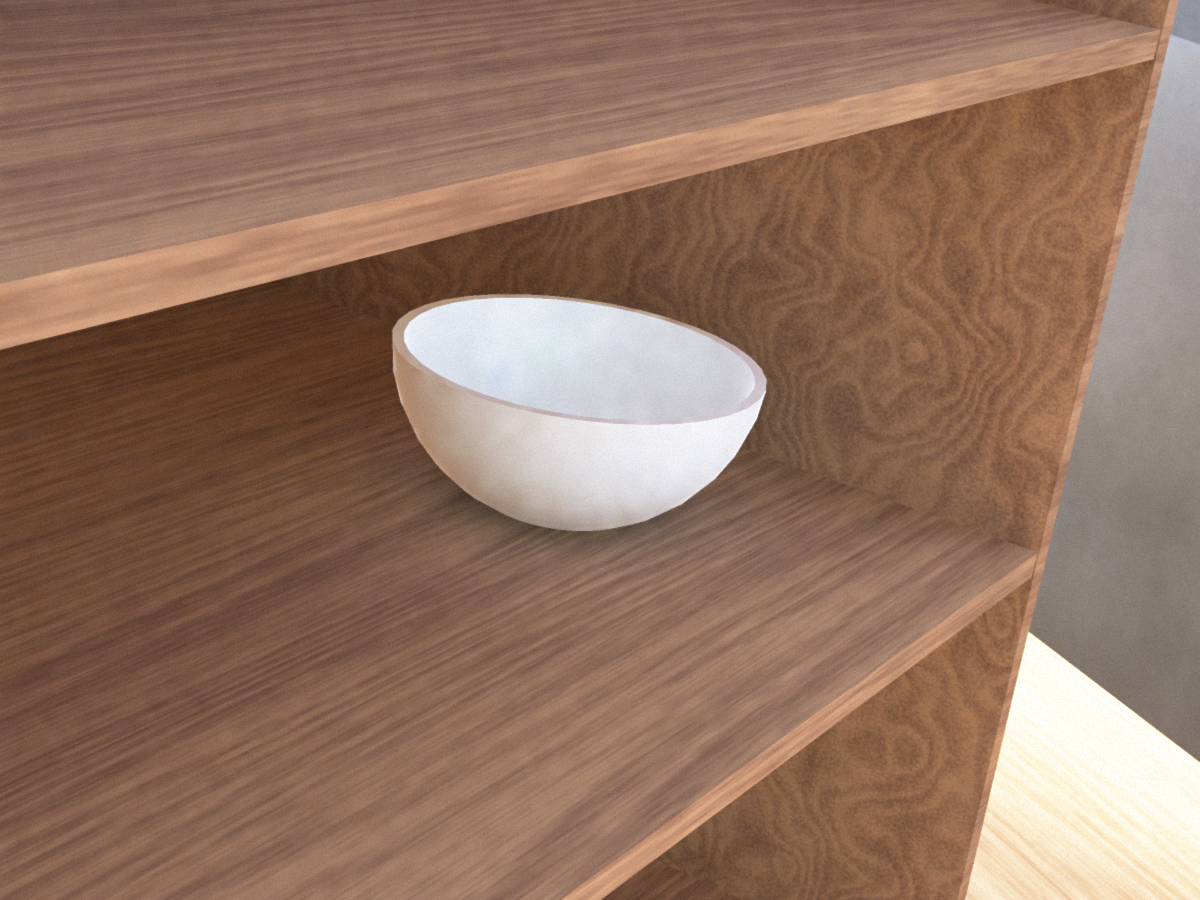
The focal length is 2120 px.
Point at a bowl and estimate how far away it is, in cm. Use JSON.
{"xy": [579, 380], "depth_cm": 57.5}
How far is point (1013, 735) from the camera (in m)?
0.778
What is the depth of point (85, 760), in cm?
39.5
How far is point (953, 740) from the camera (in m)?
0.585
